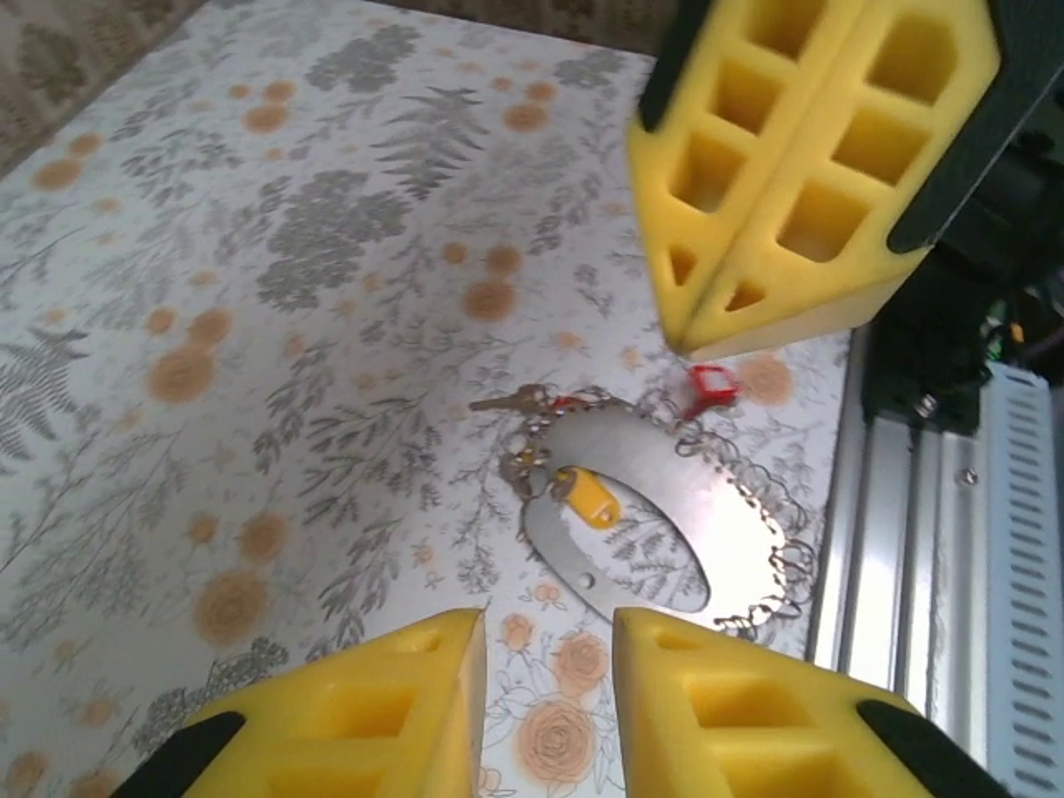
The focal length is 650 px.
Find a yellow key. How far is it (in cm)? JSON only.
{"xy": [589, 497], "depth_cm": 39.3}
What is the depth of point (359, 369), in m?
0.45
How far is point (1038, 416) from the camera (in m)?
0.42
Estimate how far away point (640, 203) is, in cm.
10.6
